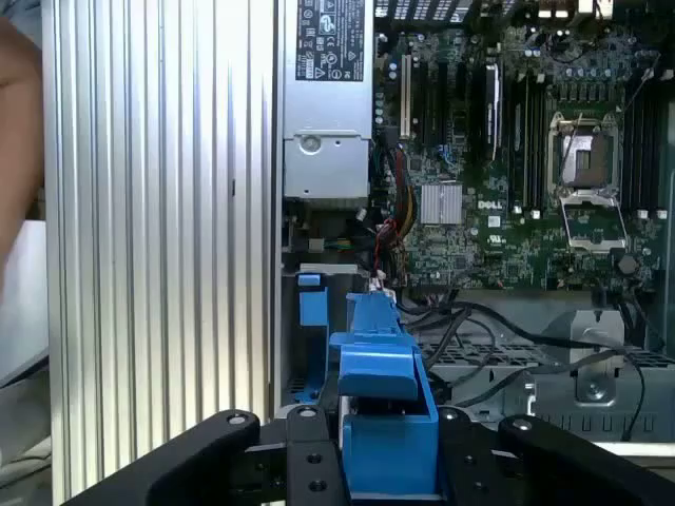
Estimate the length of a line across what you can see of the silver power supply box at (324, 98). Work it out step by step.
Actual size ≈ 6.5 cm
Edge pixels: (283, 98), (371, 100)
Size in the image = √((371 − 283)² + (100 − 98)²) = 88 px
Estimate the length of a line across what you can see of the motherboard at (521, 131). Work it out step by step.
Actual size ≈ 28.3 cm
Edge pixels: (519, 287), (523, 24)
Size in the image = √((523 − 519)² + (287 − 24)²) = 263 px
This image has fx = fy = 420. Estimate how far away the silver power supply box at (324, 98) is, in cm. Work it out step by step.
Distance from the camera = focal length × actual size / size in the image = 420 × 6.5 / 88 = 31.0 cm
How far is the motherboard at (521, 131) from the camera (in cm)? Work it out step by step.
Distance from the camera = focal length × actual size / size in the image = 420 × 28.3 / 263 = 45.2 cm
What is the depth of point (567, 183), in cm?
44.8
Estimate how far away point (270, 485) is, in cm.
10.1
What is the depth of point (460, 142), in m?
0.450
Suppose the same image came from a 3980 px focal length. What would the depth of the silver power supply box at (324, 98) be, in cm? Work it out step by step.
Distance from the camera = focal length × actual size / size in the image = 3980 × 6.5 / 88 = 294.0 cm
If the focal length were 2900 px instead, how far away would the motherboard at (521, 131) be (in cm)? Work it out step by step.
Distance from the camera = focal length × actual size / size in the image = 2900 × 28.3 / 263 = 312.1 cm
